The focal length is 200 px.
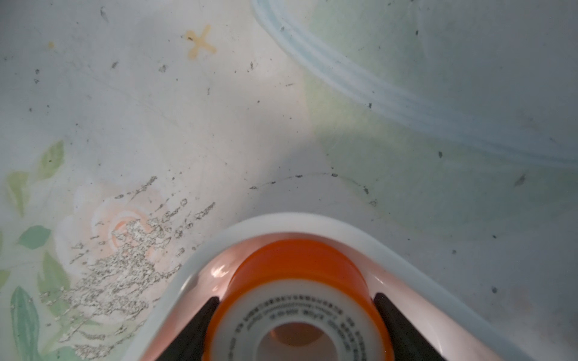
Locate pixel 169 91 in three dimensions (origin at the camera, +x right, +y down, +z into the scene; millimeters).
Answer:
(-86, -63, 143)

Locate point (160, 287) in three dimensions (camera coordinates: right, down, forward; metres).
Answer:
(-0.093, 0.066, 0.143)

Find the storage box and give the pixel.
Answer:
(296,220)

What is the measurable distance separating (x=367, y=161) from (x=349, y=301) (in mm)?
87

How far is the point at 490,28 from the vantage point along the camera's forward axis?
12.5 centimetres

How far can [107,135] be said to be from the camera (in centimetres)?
14.7

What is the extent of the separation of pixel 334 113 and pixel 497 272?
13.5cm

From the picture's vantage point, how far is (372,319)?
0.227ft

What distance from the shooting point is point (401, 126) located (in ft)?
0.423

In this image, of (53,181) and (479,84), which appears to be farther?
(53,181)

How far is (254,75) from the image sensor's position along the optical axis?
0.453 ft

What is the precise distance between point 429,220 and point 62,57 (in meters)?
0.280

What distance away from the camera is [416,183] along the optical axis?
0.128 metres

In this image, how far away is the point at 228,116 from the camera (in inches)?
5.50

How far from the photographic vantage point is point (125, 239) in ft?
0.476

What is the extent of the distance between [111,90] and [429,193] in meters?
0.228
